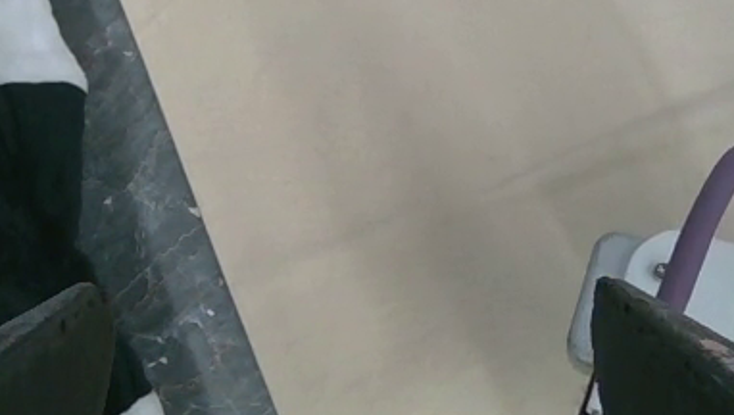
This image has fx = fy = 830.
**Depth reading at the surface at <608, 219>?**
That's 41 centimeters.

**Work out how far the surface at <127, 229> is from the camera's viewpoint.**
That's 41 centimeters.

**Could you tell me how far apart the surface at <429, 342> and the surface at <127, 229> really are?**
About 16 centimeters.

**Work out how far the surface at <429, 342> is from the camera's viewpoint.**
Close to 40 centimeters.

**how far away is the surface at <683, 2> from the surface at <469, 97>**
Roughly 12 centimeters in a straight line.

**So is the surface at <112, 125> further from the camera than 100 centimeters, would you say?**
No.

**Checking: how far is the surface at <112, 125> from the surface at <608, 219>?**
I'd say 25 centimeters.

